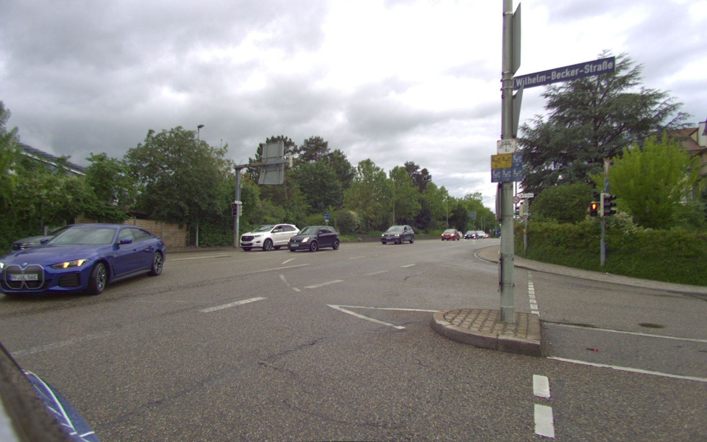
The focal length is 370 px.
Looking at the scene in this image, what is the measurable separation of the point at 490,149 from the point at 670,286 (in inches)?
412

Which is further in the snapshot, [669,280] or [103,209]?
[103,209]

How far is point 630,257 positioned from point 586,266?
149 centimetres

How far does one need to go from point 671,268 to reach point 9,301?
60.3ft

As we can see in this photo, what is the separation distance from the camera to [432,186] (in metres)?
76.4

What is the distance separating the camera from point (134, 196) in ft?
86.4

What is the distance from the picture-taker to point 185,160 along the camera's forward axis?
1005 inches

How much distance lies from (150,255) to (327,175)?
6260cm

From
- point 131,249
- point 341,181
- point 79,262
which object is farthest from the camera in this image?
point 341,181

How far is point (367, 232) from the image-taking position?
159 feet

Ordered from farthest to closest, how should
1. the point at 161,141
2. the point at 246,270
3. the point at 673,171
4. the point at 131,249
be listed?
the point at 161,141 → the point at 673,171 → the point at 246,270 → the point at 131,249

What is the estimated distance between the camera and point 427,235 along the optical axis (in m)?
68.9

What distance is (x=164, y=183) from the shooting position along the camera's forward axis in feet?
82.4

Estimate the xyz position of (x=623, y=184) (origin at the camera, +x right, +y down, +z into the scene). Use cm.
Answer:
(1316, -164, 1755)

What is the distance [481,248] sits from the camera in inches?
958

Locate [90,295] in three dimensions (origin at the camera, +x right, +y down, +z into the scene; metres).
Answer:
(-5.18, 1.49, 7.40)

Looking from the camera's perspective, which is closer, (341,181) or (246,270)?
(246,270)

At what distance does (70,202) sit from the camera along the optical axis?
61.3 ft

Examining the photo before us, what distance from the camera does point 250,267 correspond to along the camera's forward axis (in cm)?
1247

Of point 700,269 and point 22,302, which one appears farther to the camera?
point 700,269

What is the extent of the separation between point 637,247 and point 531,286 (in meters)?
7.52

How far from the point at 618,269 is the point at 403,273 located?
28.8 ft

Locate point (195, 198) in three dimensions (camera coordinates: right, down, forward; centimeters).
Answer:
(-1046, -142, 2525)
